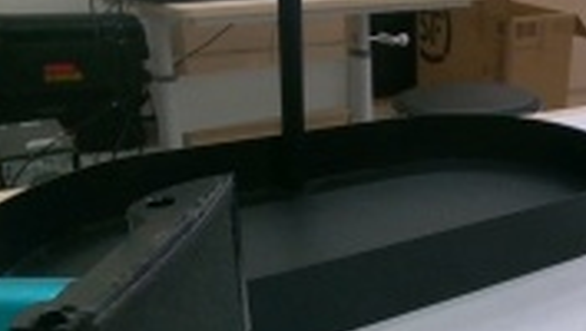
Input: Determine whether the spot at (x=38, y=140) is positioned at a distance of less than 4 m from the camera.
[A] Yes [B] No
Output: [A] Yes
Input: Give me the depth of the spot at (x=48, y=47).
[A] 2.6 m [B] 0.3 m [C] 0.6 m [D] 1.3 m
Output: [A] 2.6 m
Input: Let me know whether the spot at (x=117, y=100) is farther from the camera than 3.6 m.
[A] Yes [B] No
Output: [B] No
Input: quick check: the spot at (x=577, y=77) or the spot at (x=336, y=312) closer to cam?
[A] the spot at (x=577, y=77) [B] the spot at (x=336, y=312)
Output: [B] the spot at (x=336, y=312)
Input: What's the range from the camera to the spot at (x=163, y=183)?
[A] 0.4 m [B] 0.7 m
Output: [A] 0.4 m
Input: distance camera the spot at (x=61, y=263)
[A] 0.3 m [B] 0.6 m [C] 0.1 m [D] 0.2 m
Output: [A] 0.3 m
